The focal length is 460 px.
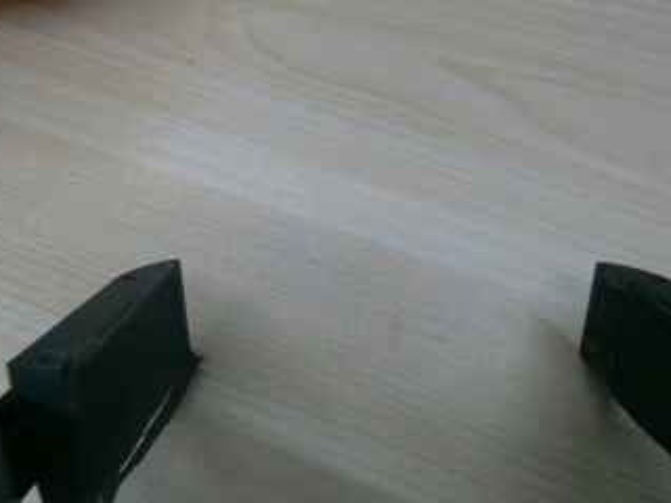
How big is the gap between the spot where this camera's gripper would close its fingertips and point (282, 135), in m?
0.051

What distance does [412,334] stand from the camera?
0.101 m

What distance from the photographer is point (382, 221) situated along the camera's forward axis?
0.380 ft

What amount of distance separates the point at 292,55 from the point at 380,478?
124 millimetres

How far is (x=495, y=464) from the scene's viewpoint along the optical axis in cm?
8.8

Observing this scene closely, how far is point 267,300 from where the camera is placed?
4.17 inches

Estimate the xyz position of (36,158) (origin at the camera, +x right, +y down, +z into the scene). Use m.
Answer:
(-0.083, -0.026, 0.128)

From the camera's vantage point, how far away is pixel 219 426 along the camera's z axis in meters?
0.093

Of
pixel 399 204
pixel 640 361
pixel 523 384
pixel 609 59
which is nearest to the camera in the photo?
pixel 640 361

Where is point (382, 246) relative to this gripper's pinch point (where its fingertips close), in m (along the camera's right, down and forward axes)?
(0.000, -0.008, 0.000)

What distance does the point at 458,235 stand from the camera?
0.372 ft

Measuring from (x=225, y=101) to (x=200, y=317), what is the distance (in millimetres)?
68

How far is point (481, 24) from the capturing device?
15.3cm

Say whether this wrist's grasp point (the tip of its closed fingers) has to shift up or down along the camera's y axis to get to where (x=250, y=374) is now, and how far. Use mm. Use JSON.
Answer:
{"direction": "down", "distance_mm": 20}

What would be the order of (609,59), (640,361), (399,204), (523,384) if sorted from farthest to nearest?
(609,59) → (399,204) → (523,384) → (640,361)

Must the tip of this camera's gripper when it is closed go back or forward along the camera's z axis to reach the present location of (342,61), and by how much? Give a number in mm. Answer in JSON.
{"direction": "forward", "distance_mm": 33}

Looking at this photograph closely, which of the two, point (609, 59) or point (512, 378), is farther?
point (609, 59)

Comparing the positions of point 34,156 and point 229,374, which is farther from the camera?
point 34,156

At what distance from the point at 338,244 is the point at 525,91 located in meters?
0.078

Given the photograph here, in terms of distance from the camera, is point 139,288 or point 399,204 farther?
point 399,204

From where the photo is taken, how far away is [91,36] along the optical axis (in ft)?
0.501

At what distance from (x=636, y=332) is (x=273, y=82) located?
0.381 feet

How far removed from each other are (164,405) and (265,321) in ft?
0.087

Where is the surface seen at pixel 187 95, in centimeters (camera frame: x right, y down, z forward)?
(-4.5, -4.7, 13.9)

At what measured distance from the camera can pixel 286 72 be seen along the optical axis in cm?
14.3

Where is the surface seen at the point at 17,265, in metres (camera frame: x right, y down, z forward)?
(-0.077, 0.003, 0.112)

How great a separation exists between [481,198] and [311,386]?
0.065 metres
